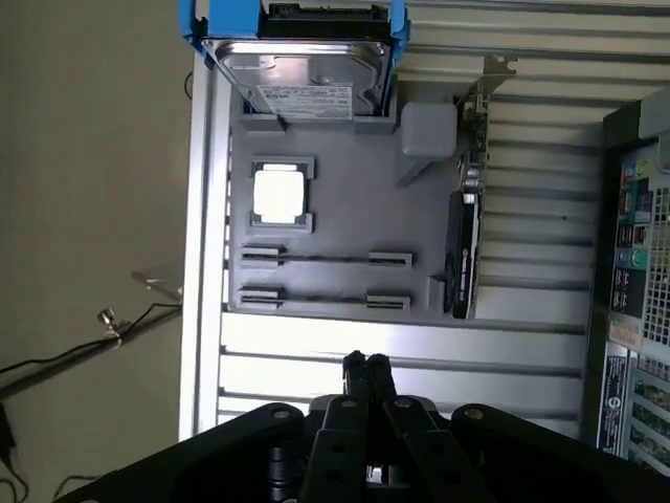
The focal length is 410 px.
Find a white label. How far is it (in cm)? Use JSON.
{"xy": [291, 102], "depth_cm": 29.2}
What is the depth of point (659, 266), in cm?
29.0
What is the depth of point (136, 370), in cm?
127.0
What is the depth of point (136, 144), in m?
1.240
